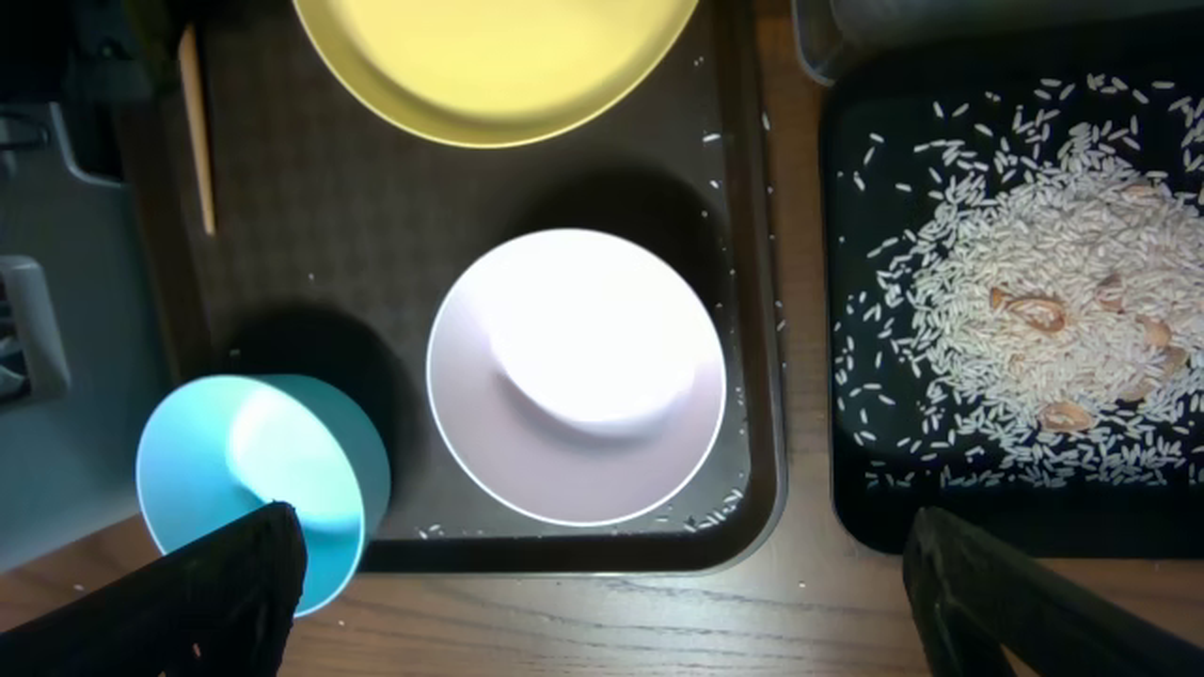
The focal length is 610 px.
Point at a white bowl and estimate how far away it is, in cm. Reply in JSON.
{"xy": [578, 378], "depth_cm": 28.2}
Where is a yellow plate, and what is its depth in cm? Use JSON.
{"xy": [486, 74], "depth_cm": 26.7}
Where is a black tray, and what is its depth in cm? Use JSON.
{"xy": [362, 207], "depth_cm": 29.1}
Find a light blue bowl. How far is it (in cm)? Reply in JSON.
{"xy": [194, 499], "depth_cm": 30.9}
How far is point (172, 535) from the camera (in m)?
0.295
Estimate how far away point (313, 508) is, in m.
0.326
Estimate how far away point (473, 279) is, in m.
0.243
